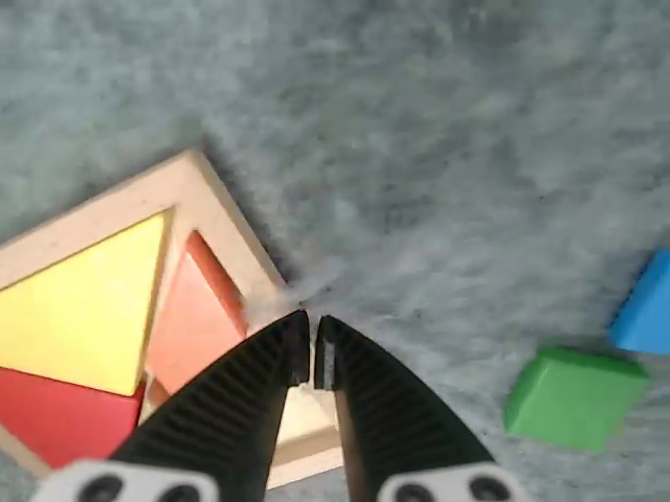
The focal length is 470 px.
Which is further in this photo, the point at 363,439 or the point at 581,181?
the point at 581,181

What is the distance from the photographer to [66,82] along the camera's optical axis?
117 mm

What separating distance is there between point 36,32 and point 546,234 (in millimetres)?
142

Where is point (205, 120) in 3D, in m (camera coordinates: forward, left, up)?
(0.121, 0.036, 0.034)

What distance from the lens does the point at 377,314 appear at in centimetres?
14.9

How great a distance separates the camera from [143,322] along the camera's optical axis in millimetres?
140

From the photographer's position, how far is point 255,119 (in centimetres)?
12.1

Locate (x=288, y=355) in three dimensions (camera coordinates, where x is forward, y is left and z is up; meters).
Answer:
(0.113, 0.014, -0.025)

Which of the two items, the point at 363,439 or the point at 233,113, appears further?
the point at 233,113

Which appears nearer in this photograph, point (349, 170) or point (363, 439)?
point (363, 439)

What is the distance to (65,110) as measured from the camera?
4.71 inches

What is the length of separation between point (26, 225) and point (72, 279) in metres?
0.021

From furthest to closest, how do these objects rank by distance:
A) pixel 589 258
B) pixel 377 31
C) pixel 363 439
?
1. pixel 589 258
2. pixel 377 31
3. pixel 363 439

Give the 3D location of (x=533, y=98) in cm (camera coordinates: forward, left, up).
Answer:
(11.8, -4.7, 3.8)

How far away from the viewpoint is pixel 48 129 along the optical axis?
0.122 metres

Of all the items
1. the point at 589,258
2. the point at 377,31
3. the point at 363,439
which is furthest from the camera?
the point at 589,258

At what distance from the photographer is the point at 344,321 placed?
0.491ft

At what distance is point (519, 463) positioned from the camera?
0.608 ft

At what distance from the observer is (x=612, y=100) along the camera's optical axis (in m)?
0.119

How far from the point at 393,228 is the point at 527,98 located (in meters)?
0.048

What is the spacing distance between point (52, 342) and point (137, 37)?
0.093 meters

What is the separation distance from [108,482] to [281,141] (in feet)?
0.277

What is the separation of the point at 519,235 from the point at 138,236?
10.7 centimetres
